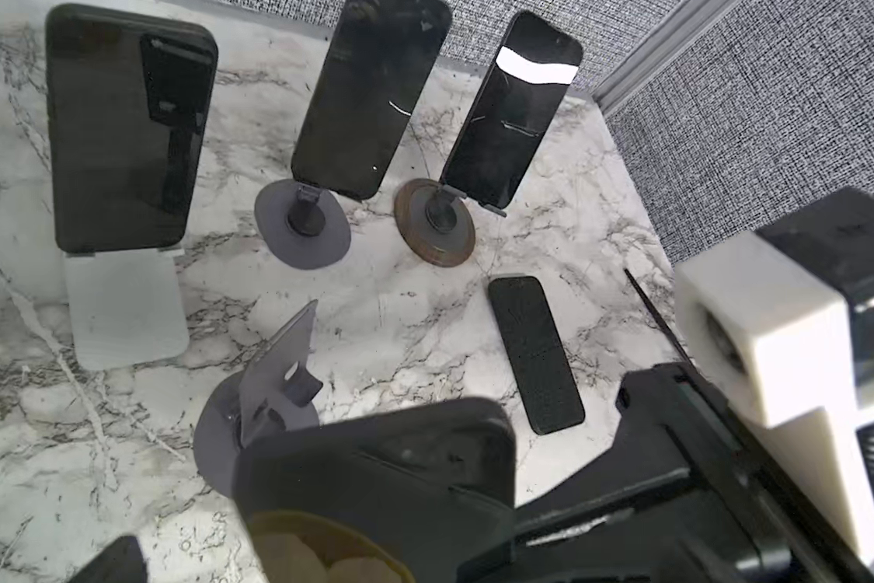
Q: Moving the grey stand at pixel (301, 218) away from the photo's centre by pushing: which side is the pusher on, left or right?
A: right
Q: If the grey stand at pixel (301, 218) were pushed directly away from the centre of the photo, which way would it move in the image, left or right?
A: left
